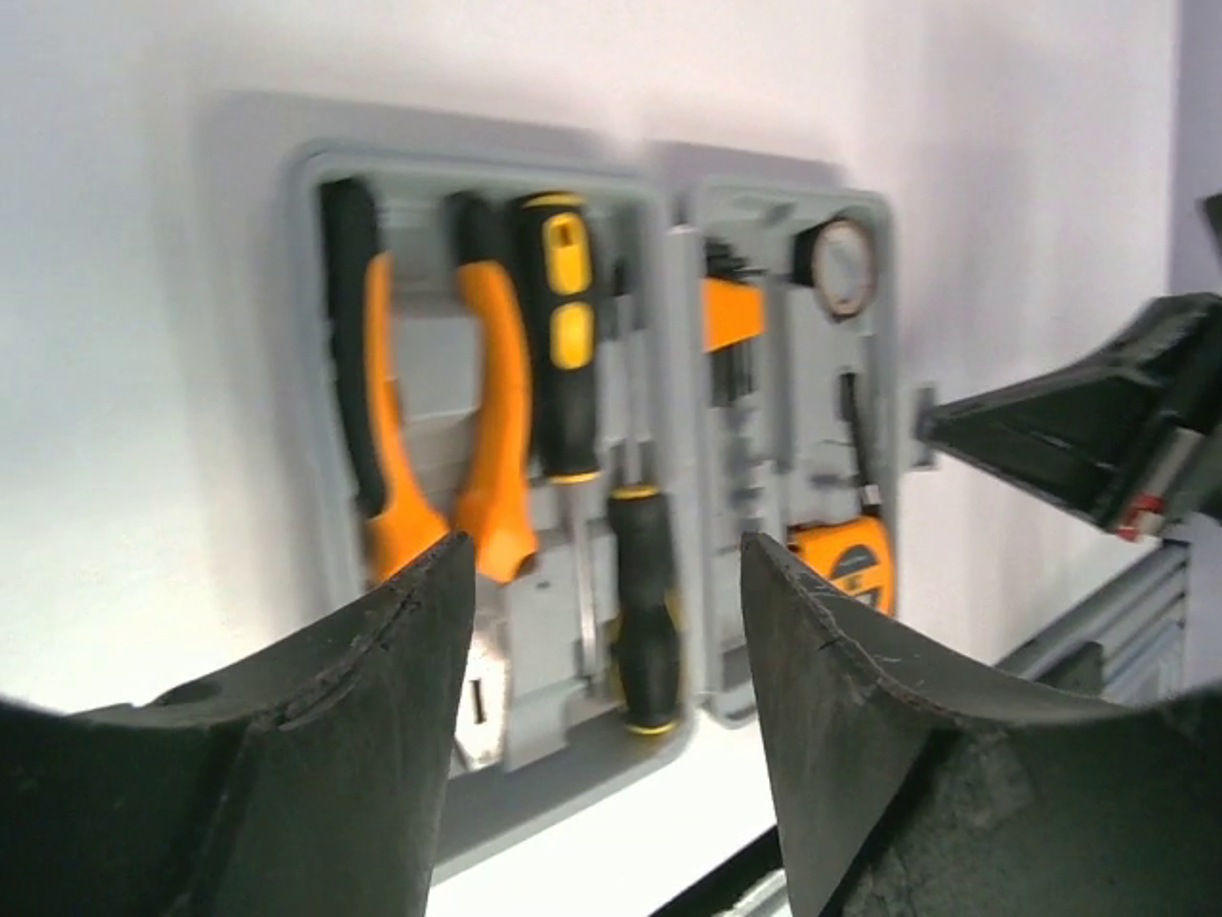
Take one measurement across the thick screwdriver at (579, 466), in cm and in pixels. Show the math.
Real size ≈ 13.6 cm
Edges: (546, 192), (599, 632)
Size in pixels = √((599 − 546)² + (632 − 192)²) = 443 px
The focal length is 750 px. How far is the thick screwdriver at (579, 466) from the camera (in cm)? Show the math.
Depth = focal length × real size / size in pixels = 750 × 13.6 / 443 = 23.0 cm
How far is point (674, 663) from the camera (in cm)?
25.5
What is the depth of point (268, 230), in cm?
18.9
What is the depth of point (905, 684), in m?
0.075
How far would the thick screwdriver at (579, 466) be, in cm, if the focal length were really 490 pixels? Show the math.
Depth = focal length × real size / size in pixels = 490 × 13.6 / 443 = 15.0 cm
